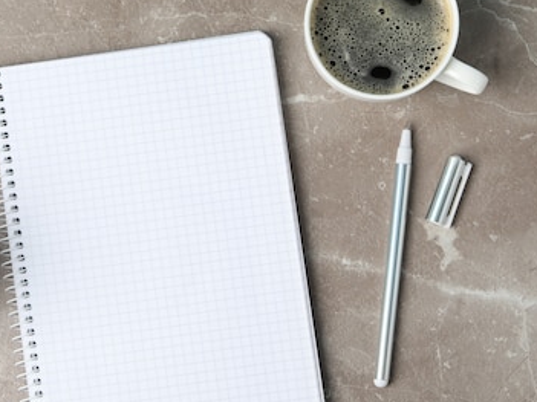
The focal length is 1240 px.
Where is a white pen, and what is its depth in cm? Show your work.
Location: (393, 263)
Edges: (381, 385), (406, 129)
Span in the image = √((406 − 381)² + (385 − 129)²) = 257 px
Real span ≈ 13.2 cm
Distance from the camera = focal length × real span ÷ span in the image = 1240 × 13.2 ÷ 257 = 63.7 cm
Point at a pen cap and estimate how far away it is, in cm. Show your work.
Location: (449, 191)
Edges: (438, 223), (461, 158)
Span in the image = √((461 − 438)² + (223 − 158)²) = 69 px
Real span ≈ 3.6 cm
Distance from the camera = focal length × real span ÷ span in the image = 1240 × 3.6 ÷ 69 = 64.7 cm
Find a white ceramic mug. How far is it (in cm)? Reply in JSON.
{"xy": [360, 40], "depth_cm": 61.6}
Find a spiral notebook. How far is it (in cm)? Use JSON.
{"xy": [155, 256], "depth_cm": 63.7}
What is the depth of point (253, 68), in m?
0.640
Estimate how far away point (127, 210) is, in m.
0.637
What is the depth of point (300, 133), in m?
0.644
